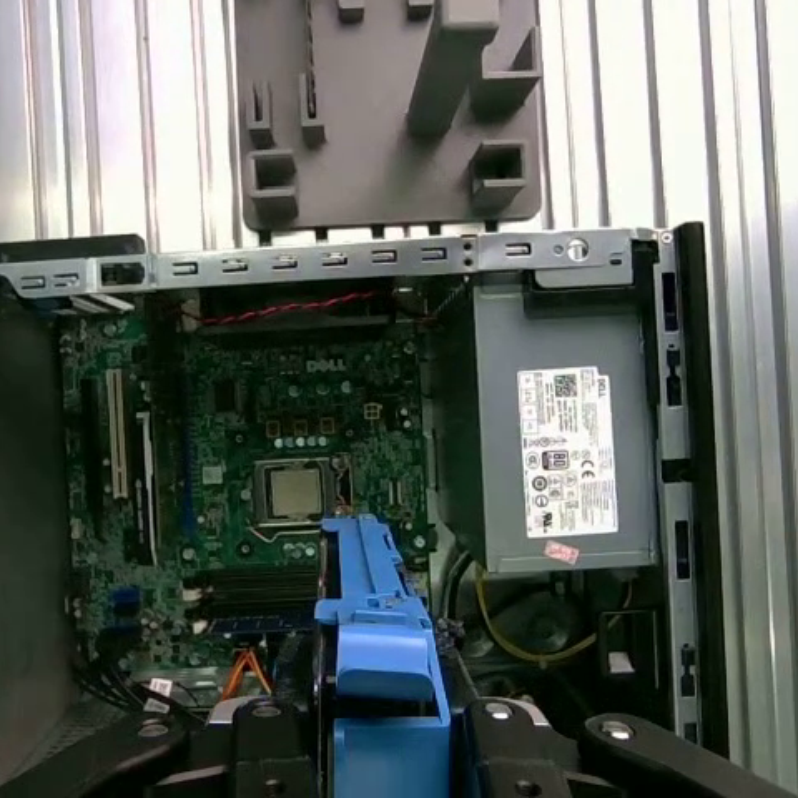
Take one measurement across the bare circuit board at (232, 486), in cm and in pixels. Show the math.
True size ≈ 24.1 cm
Edge pixels: (68, 494), (424, 478)
Apparent size = √((424 - 68)² + (494 - 478)²) = 356 px
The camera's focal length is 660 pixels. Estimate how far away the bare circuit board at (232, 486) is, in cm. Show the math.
Depth = focal length × true size / apparent size = 660 × 24.1 / 356 = 44.7 cm
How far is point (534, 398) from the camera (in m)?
0.30
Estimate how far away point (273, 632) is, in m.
0.43
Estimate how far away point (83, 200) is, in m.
0.46
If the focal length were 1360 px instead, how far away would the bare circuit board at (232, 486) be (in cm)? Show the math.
Depth = focal length × true size / apparent size = 1360 × 24.1 / 356 = 92.1 cm
